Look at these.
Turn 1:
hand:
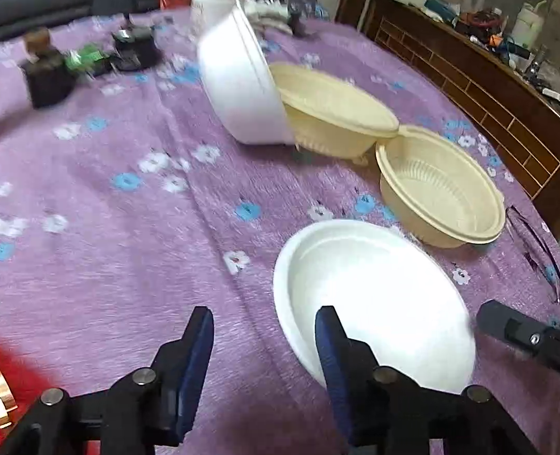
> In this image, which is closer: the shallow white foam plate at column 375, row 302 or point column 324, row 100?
the shallow white foam plate at column 375, row 302
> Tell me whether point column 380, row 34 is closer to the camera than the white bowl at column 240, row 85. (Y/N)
N
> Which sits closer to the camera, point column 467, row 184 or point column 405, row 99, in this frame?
point column 467, row 184
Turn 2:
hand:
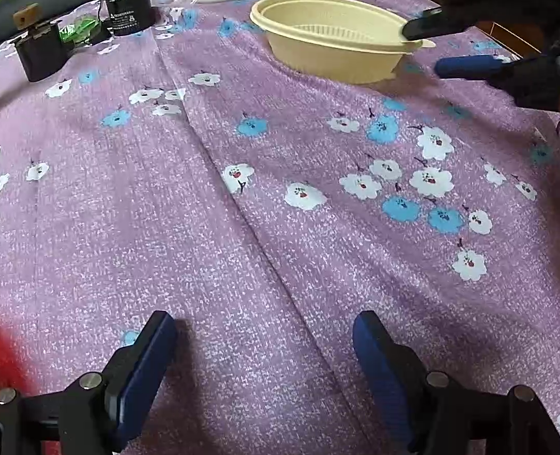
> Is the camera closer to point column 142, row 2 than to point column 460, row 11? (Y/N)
N
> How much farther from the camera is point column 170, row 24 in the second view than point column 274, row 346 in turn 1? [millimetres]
136 mm
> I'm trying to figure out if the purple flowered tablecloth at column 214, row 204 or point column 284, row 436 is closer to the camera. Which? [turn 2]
point column 284, row 436
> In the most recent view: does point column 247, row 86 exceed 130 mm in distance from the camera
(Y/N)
Y
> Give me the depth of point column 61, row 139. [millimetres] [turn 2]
about 188 mm
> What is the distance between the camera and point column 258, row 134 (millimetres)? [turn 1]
about 254 mm
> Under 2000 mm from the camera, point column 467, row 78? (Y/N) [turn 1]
Y
